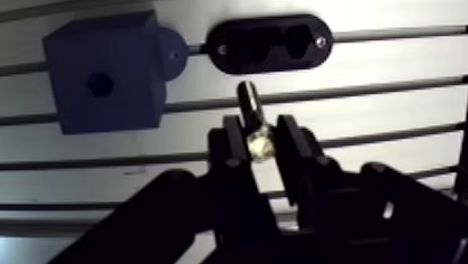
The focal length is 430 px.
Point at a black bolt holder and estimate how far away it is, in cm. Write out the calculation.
Location: (269, 44)
Edges: (202, 49), (332, 38)
Span in pixels = sqrt((332 - 202)^2 + (49 - 38)^2) = 130 px
Physical span ≈ 10.7 cm
Distance = focal length * physical span / span in pixels = 430 * 10.7 / 130 = 35.4 cm
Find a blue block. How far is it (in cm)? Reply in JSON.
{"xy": [105, 75], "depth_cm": 29.9}
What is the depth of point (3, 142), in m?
0.393
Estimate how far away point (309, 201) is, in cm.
13.1
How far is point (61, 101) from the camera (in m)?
0.299
